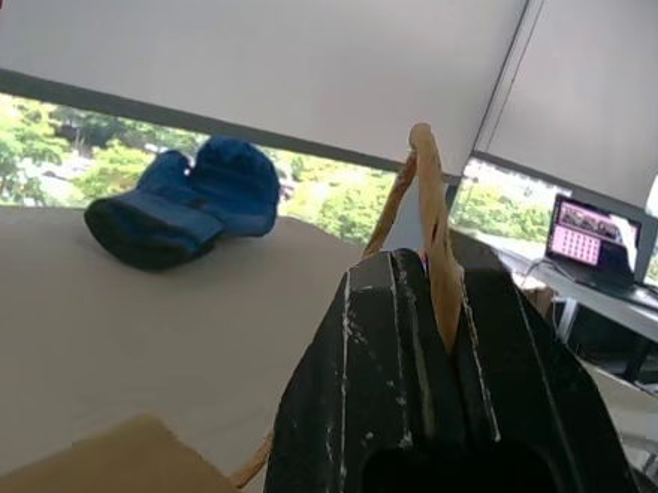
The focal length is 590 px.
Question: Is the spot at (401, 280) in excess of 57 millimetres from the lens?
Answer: yes

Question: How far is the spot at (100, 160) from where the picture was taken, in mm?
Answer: 989 millimetres, roughly.

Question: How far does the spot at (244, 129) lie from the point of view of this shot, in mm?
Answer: About 1046 millimetres from the camera.

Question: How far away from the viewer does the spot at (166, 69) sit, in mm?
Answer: The camera is 890 millimetres from the spot at (166, 69).

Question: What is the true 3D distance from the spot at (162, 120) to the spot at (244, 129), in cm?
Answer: Roughly 17 centimetres in a straight line.

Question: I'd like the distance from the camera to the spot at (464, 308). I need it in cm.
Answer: The depth is 7 centimetres.

